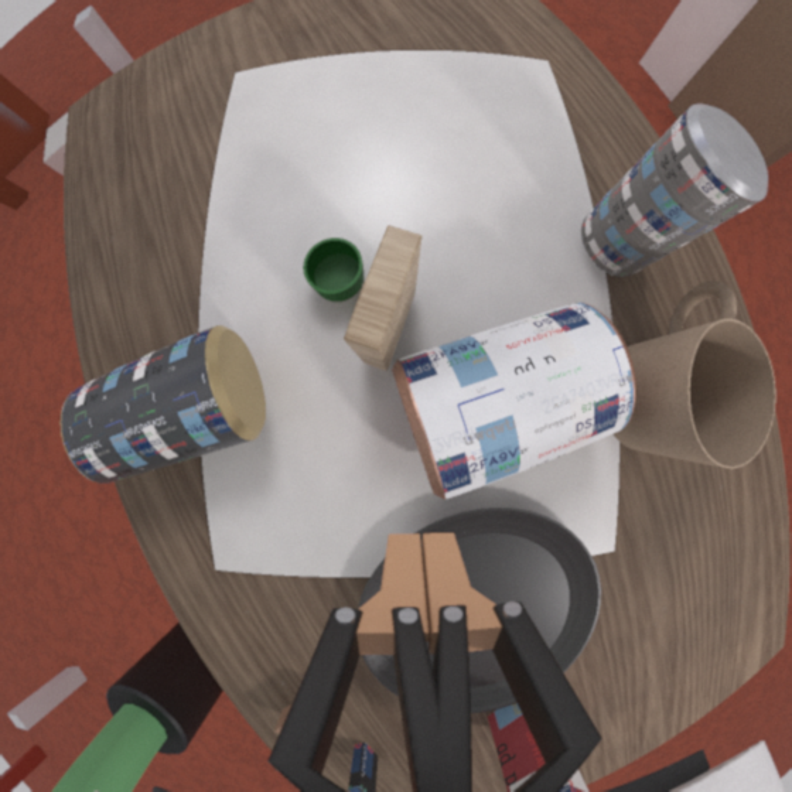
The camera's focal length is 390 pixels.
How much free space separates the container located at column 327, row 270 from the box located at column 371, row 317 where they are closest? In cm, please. 1.7 cm.
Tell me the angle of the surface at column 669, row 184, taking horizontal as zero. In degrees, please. 90 degrees.
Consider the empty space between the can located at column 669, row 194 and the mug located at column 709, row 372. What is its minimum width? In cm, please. 2.8 cm.
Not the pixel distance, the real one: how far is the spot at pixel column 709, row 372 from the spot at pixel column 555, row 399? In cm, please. 14.1 cm.
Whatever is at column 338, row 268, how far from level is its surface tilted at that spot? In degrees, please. 0 degrees.
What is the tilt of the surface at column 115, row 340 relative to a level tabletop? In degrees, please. 0 degrees.
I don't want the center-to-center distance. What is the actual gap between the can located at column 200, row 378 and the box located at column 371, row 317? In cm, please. 6.4 cm.
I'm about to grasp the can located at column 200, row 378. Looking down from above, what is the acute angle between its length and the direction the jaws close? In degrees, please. 17 degrees.
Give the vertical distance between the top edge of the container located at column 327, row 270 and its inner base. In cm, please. 2.0 cm.
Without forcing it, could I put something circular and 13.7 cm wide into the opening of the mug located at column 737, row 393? No.
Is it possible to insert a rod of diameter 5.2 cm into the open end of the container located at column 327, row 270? No.
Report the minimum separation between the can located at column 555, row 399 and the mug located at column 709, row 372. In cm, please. 1.3 cm.
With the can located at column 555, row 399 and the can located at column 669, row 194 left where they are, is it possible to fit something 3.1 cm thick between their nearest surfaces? Yes.
